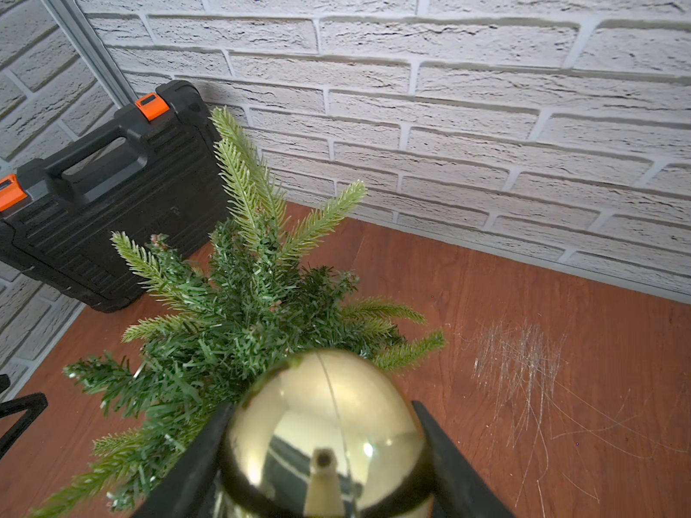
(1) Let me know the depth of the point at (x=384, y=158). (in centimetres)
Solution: 51.4 centimetres.
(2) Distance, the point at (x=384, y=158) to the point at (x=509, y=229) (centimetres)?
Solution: 25.2 centimetres.
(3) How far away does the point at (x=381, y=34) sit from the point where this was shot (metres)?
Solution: 0.367 metres.
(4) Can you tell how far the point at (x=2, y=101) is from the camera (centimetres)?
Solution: 43.9 centimetres.
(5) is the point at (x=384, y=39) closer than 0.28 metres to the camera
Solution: No.
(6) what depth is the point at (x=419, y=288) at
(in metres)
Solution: 0.545 metres.
